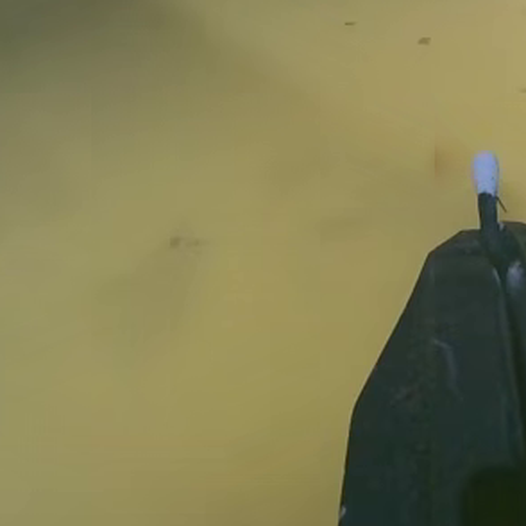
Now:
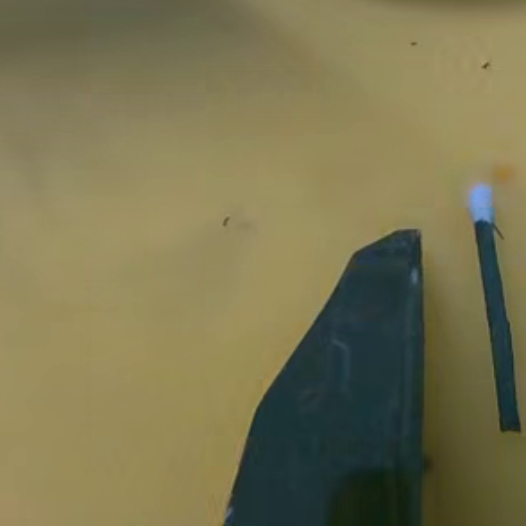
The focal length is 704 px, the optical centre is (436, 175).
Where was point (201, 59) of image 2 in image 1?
[132, 63]
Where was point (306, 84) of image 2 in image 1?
[242, 81]
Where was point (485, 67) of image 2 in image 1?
[423, 42]
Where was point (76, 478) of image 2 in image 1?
[61, 519]
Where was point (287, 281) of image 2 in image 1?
[241, 298]
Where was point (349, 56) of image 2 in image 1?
[283, 43]
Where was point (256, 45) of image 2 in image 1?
[187, 41]
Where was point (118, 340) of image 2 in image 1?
[85, 376]
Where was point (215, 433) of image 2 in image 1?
[188, 460]
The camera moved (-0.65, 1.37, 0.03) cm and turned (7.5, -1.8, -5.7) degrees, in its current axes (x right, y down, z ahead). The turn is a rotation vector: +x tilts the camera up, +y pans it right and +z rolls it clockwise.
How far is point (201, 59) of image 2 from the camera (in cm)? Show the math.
Match in image 1: (132, 63)
Lens distortion: small
Without the rotation = (132, 63) rotated by (-7.5, 1.8, 5.7) degrees = (170, 129)
Parallax in y = 129 - 59 = 70 px
Pixels from centre = 129 - 175 = -46 px
Depth = (focal length · move down - pixels from centre · move ahead) / parallax = (704 · 1.37 - (-46) · 0.03) / 70 = (964.48 - (-1.38)) / 70 = 965.86 / 70 = 13.8 cm
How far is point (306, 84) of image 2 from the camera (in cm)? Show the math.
Match in image 1: (242, 81)
Lens distortion: small
Without the rotation = (242, 81) rotated by (-7.5, 1.8, 5.7) degrees = (273, 157)
Parallax in y = 157 - 84 = 73 px
Pixels from centre = 157 - 175 = -18 px
Depth = (focal length · move down - pixels from centre · move ahead) / parallax = (704 · 1.37 - (-18) · 0.03) / 73 = (964.48 - (-0.54)) / 73 = 965.02 / 73 = 13.2 cm
